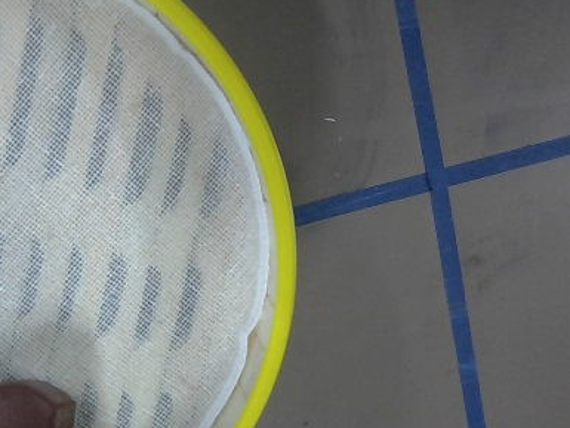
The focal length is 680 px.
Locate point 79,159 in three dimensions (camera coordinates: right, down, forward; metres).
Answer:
(-0.070, -0.019, 0.228)

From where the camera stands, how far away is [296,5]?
0.321 metres

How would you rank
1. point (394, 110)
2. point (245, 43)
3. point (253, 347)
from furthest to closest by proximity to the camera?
point (394, 110)
point (245, 43)
point (253, 347)

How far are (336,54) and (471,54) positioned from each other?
6.8 cm

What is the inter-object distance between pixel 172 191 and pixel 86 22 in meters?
0.063

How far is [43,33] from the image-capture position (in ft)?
0.713

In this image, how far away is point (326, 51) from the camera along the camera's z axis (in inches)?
12.89

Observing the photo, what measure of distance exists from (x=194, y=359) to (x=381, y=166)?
147 millimetres

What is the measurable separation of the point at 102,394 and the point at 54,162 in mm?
85

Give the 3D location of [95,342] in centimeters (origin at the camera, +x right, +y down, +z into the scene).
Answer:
(-6.7, 4.6, 23.9)

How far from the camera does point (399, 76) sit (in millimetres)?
337

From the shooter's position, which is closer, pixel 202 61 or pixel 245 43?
pixel 202 61

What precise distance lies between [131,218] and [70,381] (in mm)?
63

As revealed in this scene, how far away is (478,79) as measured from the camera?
0.346 metres

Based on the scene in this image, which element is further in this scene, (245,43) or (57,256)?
(245,43)

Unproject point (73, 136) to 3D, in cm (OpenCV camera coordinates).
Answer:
(-7.1, -2.6, 22.6)

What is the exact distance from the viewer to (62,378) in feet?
0.785

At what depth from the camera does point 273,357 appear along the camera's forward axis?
0.705 feet

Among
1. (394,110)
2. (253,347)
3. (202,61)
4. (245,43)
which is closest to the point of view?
(202,61)

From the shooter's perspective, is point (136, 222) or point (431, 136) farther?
point (431, 136)

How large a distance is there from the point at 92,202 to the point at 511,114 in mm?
222

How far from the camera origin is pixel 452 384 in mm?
374

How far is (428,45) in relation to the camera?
338 mm
